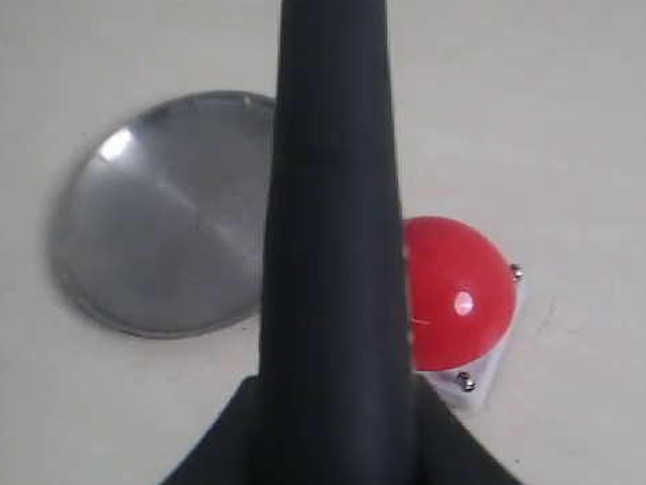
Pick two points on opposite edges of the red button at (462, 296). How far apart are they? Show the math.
Actual span ~ 7.2 cm
Endpoints: (457, 221), (467, 361)
Span in the image = sqrt((467 - 457)**2 + (361 - 221)**2) = 140 px
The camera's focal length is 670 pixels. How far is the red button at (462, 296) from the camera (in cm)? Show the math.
Distance from the camera = focal length * actual span / span in the image = 670 * 7.2 / 140 = 34.5 cm
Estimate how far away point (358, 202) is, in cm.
9.3
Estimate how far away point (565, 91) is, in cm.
46.2
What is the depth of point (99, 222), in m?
0.475
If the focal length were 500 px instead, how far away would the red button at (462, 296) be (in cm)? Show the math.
Distance from the camera = focal length * actual span / span in the image = 500 * 7.2 / 140 = 25.7 cm
